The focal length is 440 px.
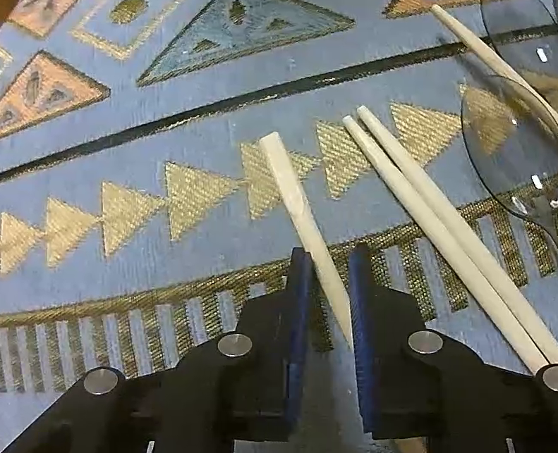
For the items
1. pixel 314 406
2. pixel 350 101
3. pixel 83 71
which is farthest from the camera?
pixel 83 71

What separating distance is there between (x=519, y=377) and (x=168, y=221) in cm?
11.7

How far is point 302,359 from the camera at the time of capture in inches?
3.35

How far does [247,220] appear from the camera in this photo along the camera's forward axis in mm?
142

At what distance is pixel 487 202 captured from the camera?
13.0 cm

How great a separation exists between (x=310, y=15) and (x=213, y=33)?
0.04m

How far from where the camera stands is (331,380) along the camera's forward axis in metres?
0.13

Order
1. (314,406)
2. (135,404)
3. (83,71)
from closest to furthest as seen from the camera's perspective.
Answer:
1. (135,404)
2. (314,406)
3. (83,71)

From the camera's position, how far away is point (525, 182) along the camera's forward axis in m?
0.13

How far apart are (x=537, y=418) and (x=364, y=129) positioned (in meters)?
0.11

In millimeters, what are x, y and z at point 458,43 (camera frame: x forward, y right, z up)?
(145, 68, 69)

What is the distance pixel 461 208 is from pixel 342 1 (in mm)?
95

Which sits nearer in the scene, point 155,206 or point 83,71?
point 155,206

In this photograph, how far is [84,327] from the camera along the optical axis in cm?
14.3

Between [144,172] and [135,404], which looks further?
[144,172]

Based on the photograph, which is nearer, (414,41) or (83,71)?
(414,41)

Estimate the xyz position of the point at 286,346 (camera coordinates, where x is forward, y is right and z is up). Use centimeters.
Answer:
(8.6, 0.1, -2.4)

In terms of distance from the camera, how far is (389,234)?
0.13 m

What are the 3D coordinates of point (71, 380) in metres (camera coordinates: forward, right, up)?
(0.139, -0.076, -0.058)

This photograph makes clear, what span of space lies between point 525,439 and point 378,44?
14.0 centimetres

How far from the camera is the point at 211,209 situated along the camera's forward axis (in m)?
0.14

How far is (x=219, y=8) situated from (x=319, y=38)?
47 mm

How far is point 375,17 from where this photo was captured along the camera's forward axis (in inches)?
6.01
